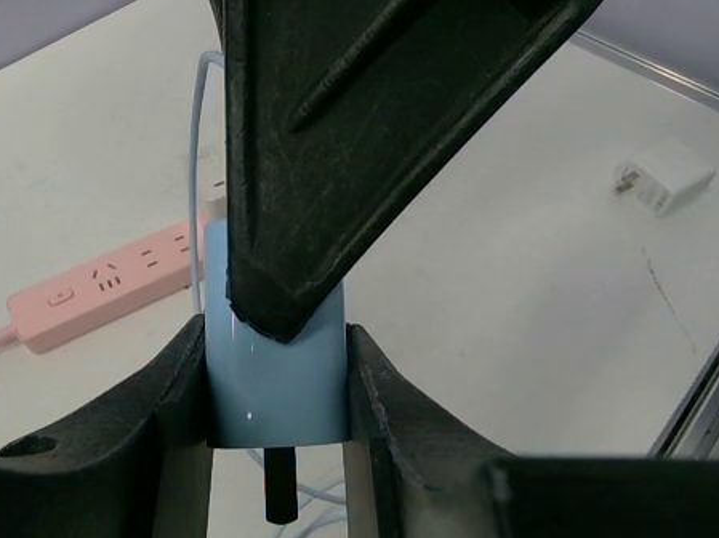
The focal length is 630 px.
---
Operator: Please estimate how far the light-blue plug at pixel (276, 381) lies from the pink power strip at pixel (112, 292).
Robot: 395 millimetres
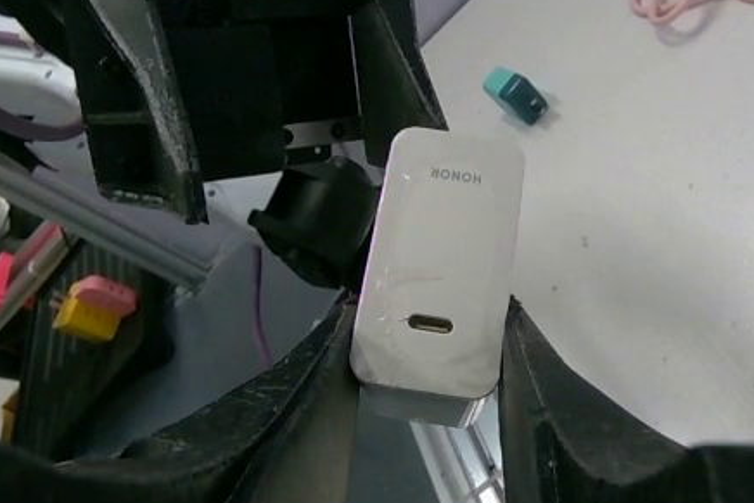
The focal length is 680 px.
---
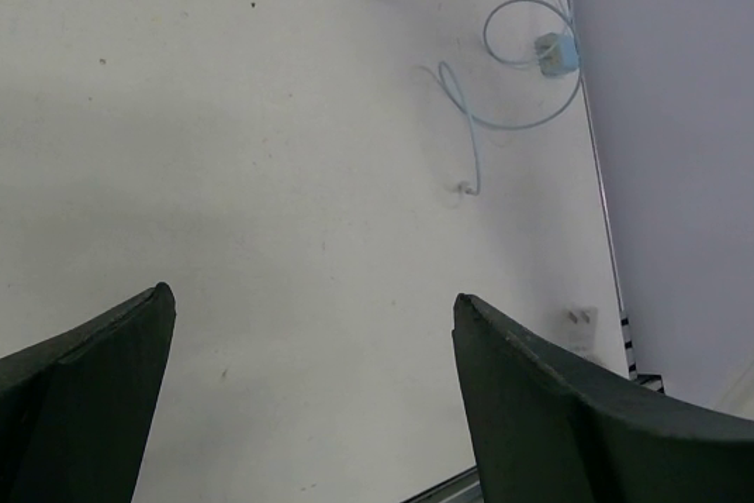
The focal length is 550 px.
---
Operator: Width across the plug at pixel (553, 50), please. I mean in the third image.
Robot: 46 millimetres
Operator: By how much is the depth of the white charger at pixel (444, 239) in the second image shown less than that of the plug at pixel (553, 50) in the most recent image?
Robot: 482 millimetres
